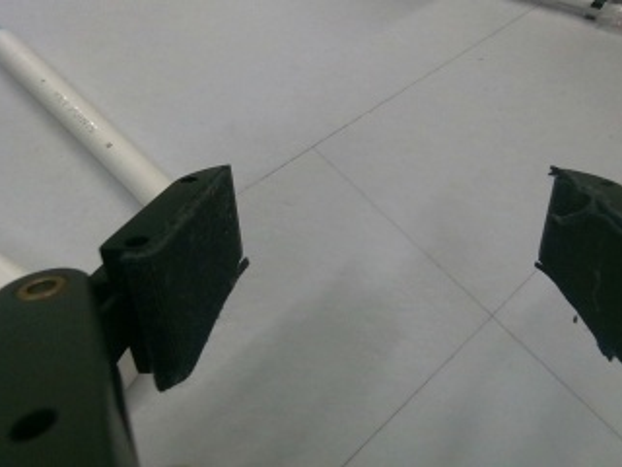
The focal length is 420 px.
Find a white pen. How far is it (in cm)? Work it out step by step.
Position in the image: (78, 107)
Edge pixels: (60, 122), (82, 99)
Span in pixels = sqrt((82 - 60)^2 + (122 - 99)^2) = 32 px
Real span: about 1.2 cm
Distance from the camera = focal length * real span / span in pixels = 420 * 1.2 / 32 = 15.8 cm
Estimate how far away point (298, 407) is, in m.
0.121
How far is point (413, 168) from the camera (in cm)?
16.5
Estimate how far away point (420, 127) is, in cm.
17.6
